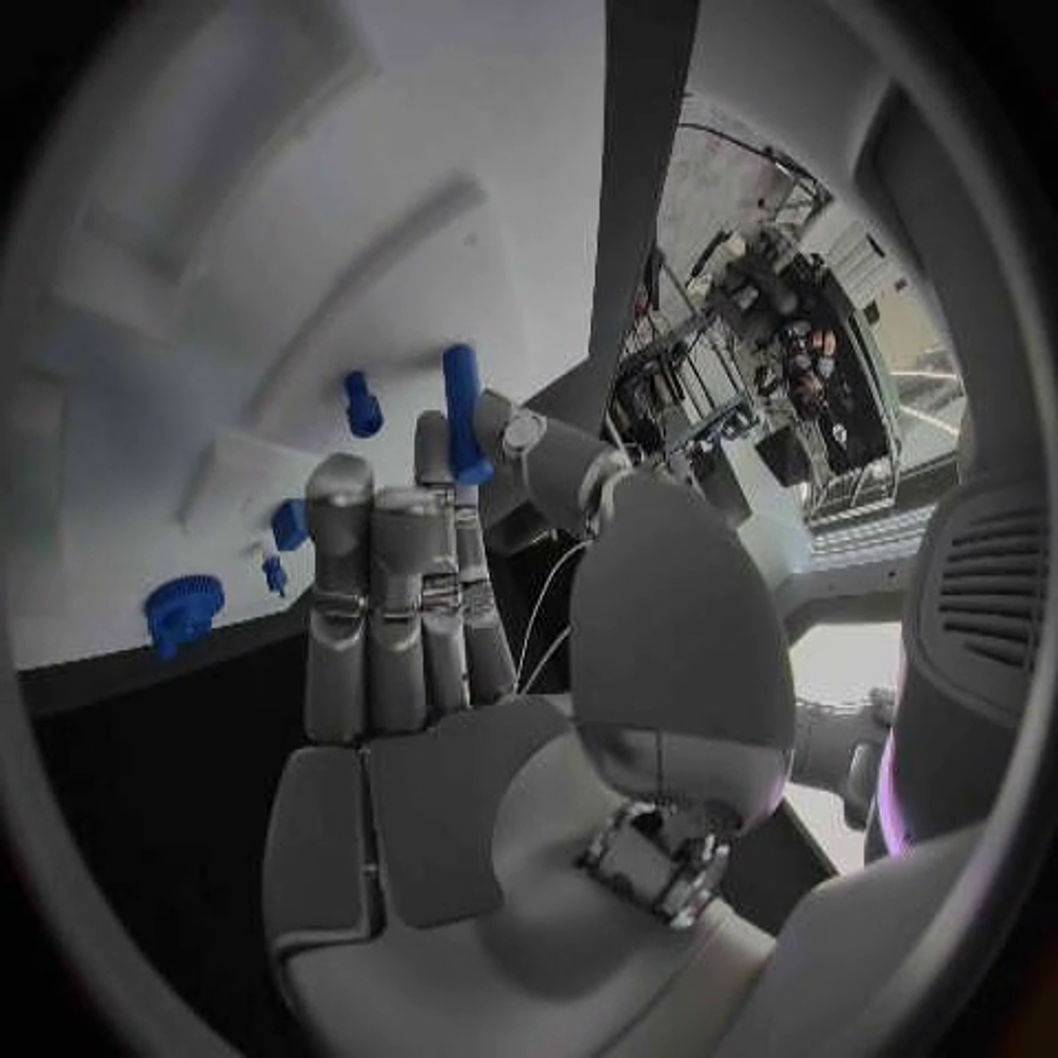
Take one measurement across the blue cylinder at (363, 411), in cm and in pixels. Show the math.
True span ≈ 2.2 cm
Edges: (354, 374), (369, 436)
Span in pixels = sqrt((369 - 354)^2 + (436 - 374)^2) = 64 px
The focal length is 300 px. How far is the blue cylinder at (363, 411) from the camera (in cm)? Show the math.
Distance from the camera = focal length * true span / span in pixels = 300 * 2.2 / 64 = 10.3 cm
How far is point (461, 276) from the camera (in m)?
0.10
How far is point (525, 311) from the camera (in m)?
0.14
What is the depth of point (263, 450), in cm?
10.0
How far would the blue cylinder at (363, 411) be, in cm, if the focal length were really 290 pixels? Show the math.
Distance from the camera = focal length * true span / span in pixels = 290 * 2.2 / 64 = 10.0 cm
